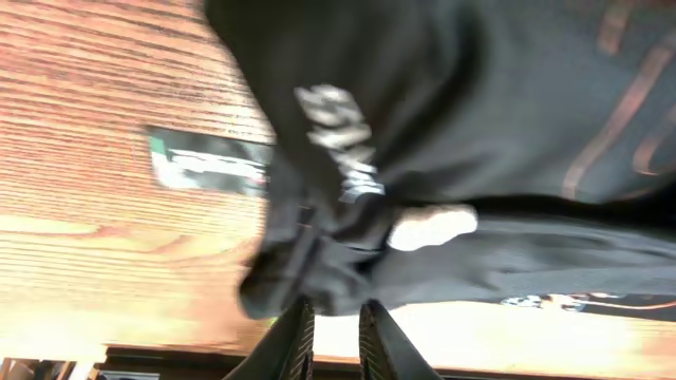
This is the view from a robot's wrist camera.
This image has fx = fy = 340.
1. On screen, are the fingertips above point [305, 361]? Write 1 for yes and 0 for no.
1
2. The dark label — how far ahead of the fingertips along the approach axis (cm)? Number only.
5.4
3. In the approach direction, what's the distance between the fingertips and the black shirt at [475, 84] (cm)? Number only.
3.7
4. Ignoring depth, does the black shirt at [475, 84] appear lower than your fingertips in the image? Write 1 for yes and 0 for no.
0
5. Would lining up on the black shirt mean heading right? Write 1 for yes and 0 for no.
1
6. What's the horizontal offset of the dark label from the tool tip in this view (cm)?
5.1 to the left
